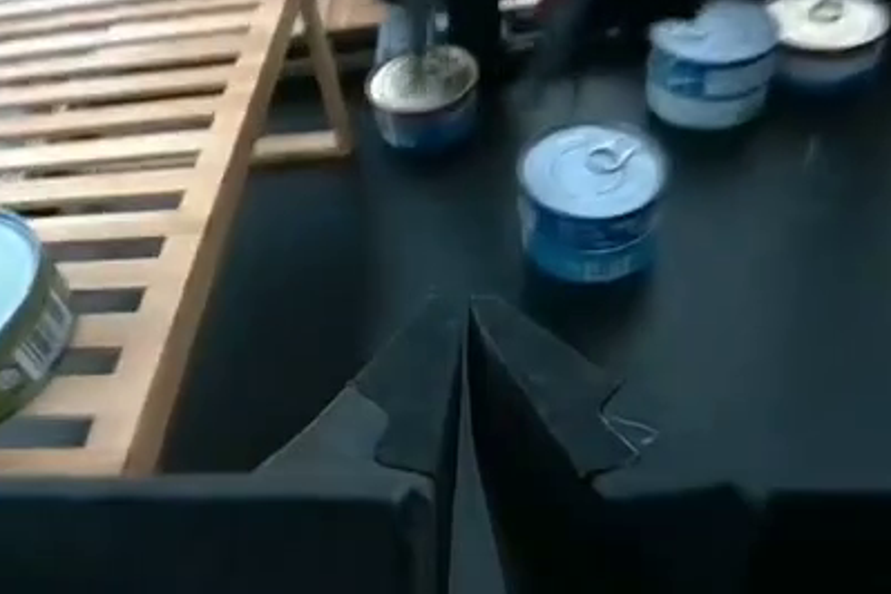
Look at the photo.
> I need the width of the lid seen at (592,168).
8.5 centimeters
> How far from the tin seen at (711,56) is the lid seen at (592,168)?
13.6 centimeters
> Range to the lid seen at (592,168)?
43.6 centimeters
